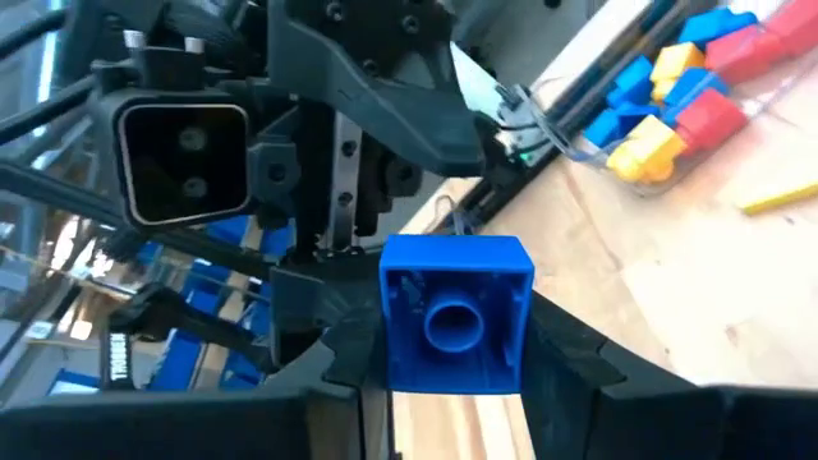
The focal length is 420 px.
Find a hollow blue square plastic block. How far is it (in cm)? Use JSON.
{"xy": [455, 279], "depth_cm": 9.3}
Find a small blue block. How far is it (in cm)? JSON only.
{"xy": [603, 133], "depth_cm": 46.9}
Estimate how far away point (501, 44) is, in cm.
263.6
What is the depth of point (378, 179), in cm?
17.4
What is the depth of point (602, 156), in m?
0.502
